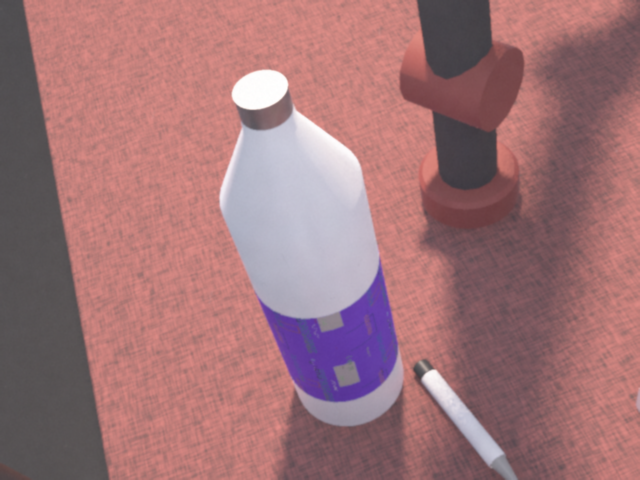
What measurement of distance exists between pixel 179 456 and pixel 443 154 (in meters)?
0.331

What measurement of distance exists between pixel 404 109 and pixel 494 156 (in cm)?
16.8

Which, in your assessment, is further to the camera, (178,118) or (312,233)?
(178,118)

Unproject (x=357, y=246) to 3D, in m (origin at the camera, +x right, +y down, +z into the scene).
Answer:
(0.023, 0.004, 0.516)

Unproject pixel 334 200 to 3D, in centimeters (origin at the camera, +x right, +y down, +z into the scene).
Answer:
(0.8, -2.3, 48.5)

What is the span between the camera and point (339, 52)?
0.948 meters

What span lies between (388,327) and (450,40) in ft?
0.696

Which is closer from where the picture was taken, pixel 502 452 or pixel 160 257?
pixel 502 452

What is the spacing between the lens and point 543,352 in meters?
0.673

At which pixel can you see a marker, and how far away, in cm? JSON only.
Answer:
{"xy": [463, 419], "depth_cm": 63.5}

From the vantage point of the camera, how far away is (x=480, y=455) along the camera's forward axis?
24.55 inches

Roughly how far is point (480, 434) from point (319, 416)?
12.6 centimetres

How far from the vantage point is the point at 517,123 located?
832 millimetres

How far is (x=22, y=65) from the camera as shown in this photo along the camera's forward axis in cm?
212.0

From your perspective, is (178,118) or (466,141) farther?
(178,118)

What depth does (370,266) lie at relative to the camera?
1.783 feet

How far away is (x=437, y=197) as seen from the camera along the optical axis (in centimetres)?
74.7

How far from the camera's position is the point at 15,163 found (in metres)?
1.893
